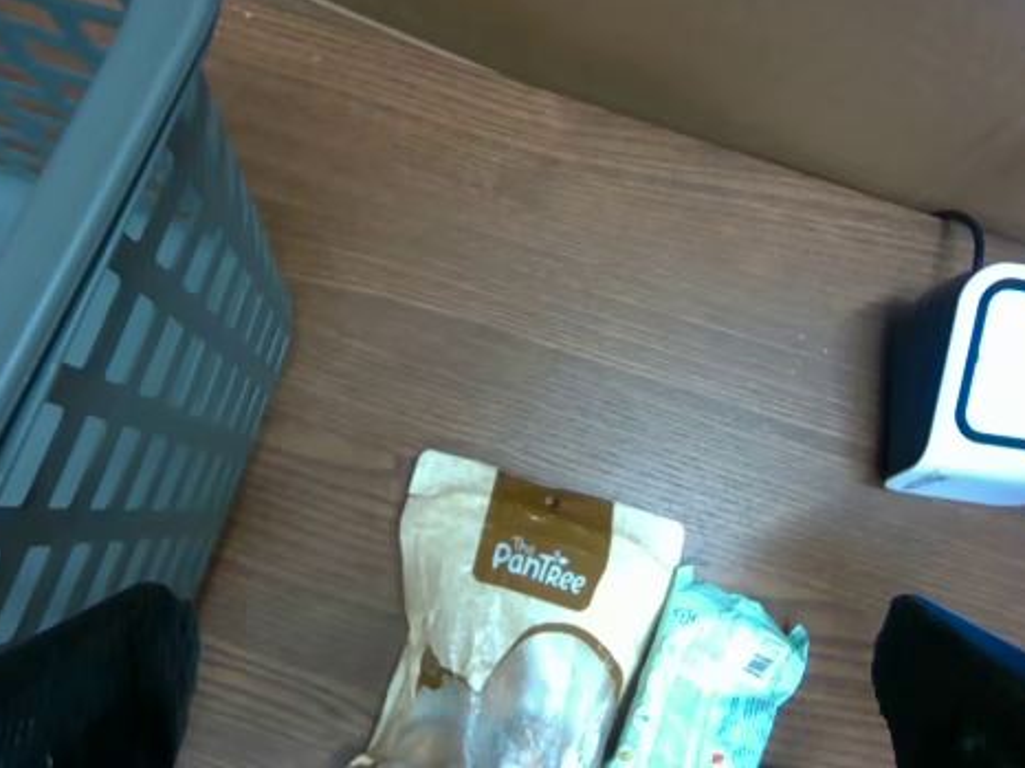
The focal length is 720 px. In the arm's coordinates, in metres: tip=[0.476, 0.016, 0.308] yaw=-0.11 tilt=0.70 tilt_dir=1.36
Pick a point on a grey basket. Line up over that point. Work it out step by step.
Grey basket: pixel (56, 295)
Going straight down, the gripper lands at: (479, 570)
Gap right in the image ≈ -0.094 m
Gap up in the image ≈ 0.060 m
Image right, in the arm's axes = (cos(yaw), sin(yaw)) = (cos(-0.11), sin(-0.11)) = (0.994, -0.110)
Image up, in the arm's axes = (-sin(yaw), cos(yaw)) = (0.110, 0.994)
Move = gap right × image right + gap up × image up = -0.094 × (0.994, -0.110) + 0.060 × (0.110, 0.994) = (-0.087, 0.070) m
Goal = tip + move = (0.476, 0.016) + (-0.087, 0.070) = (0.389, 0.086) m
Length of the move = √((-0.087)² + 0.070²) = 0.112 m
Lined up to begin with (within 0.02 m)? 0.112 ≥ 0.02, so no
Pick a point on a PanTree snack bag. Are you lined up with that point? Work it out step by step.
PanTree snack bag: pixel (535, 562)
Going straight down, the gripper lands at: (479, 570)
Gap right in the image ≈ 0.029 m
Gap up in the image ≈ 0.004 m
Image right, in the arm's axes = (cos(yaw), sin(yaw)) = (cos(-0.11), sin(-0.11)) = (0.994, -0.110)
Image up, in the arm's axes = (-sin(yaw), cos(yaw)) = (0.110, 0.994)
Move = gap right × image right + gap up × image up = 0.029 × (0.994, -0.110) + 0.004 × (0.110, 0.994) = (0.029, 0.001) m
Goal = tip + move = (0.476, 0.016) + (0.029, 0.001) = (0.505, 0.017) m
Length of the move = √(0.029² + 0.001²) = 0.029 m
Lined up (within 0.02 m)? 0.029 ≥ 0.02, so no
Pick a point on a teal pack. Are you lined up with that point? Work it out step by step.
Teal pack: pixel (726, 665)
Going straight down, the gripper lands at: (479, 570)
Gap right in the image ≈ 0.130 m
Gap up in the image ≈ -0.049 m
Image right, in the arm's axes = (cos(yaw), sin(yaw)) = (cos(-0.11), sin(-0.11)) = (0.994, -0.110)
Image up, in the arm's axes = (-sin(yaw), cos(yaw)) = (0.110, 0.994)
Move = gap right × image right + gap up × image up = 0.130 × (0.994, -0.110) + (-0.049) × (0.110, 0.994) = (0.124, -0.063) m
Goal = tip + move = (0.476, 0.016) + (0.124, -0.063) = (0.600, -0.047) m
Length of the move = √(0.124² + (-0.063)²) = 0.139 m
Lined up (within 0.02 m)? 0.139 ≥ 0.02, so no
